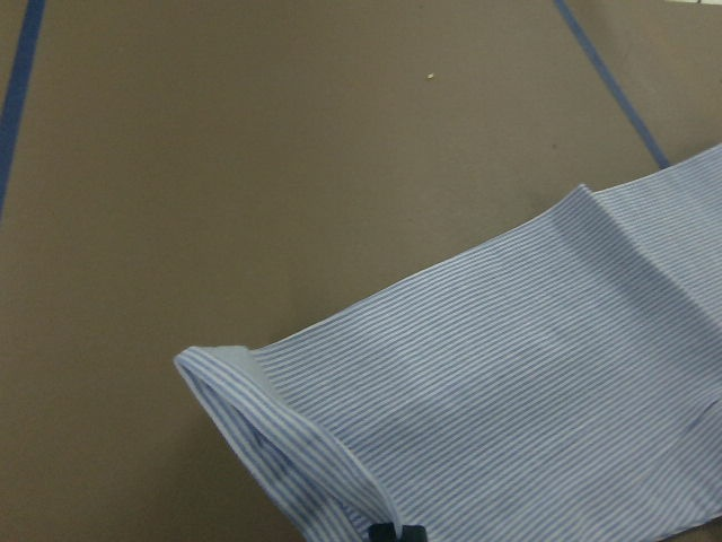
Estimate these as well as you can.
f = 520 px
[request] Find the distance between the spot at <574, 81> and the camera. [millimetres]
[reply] 375 mm
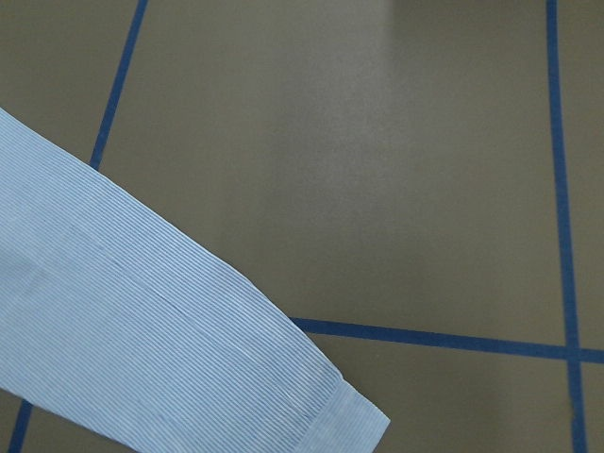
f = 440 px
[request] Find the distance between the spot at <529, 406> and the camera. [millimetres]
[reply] 314 mm
